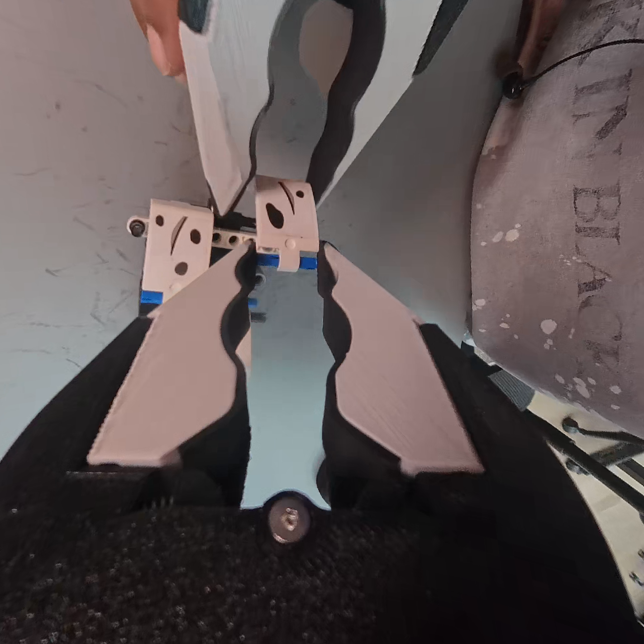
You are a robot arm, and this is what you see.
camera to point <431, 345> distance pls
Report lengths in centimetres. 9 centimetres
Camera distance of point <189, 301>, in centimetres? 10 centimetres
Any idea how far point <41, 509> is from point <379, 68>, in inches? 6 inches
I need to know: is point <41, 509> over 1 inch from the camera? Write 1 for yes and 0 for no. 1
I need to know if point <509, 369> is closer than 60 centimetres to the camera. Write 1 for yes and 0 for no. 1
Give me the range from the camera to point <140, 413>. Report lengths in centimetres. 7 centimetres
